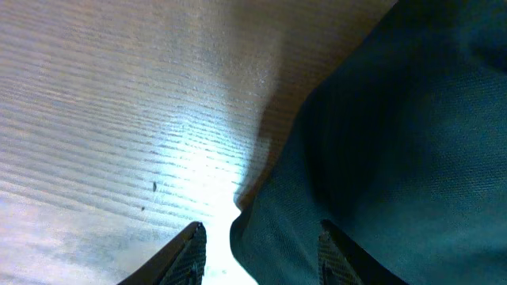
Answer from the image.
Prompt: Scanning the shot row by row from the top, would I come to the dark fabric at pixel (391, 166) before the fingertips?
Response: Yes

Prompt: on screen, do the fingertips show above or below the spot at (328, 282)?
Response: Above

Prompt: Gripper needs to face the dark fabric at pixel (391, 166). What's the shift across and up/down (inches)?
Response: 2.1 inches to the right / 0.8 inches up

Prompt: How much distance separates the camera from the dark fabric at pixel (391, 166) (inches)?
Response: About 3.9 inches

